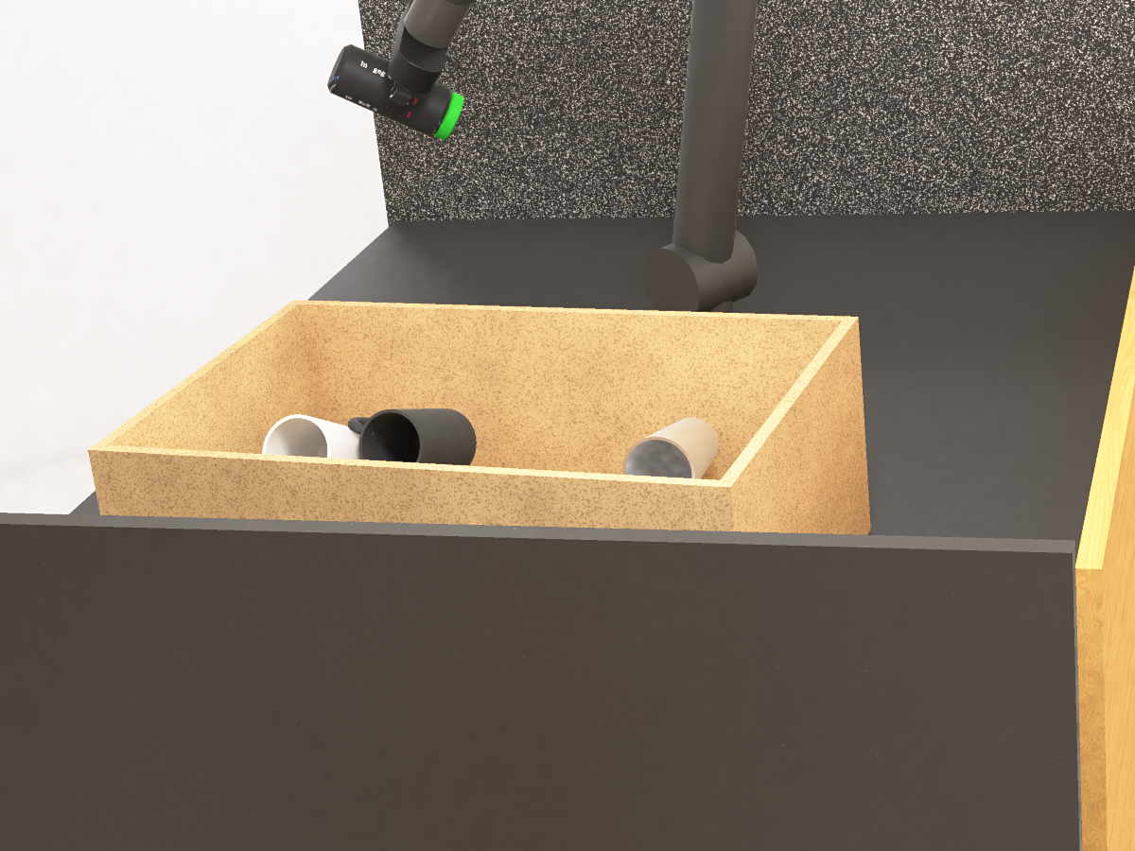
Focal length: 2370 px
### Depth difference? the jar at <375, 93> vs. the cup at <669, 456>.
1.6 ft

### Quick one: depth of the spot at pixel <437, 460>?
7.4 ft

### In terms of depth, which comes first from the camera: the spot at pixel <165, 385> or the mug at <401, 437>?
the mug at <401, 437>

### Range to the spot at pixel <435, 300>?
10.2 ft

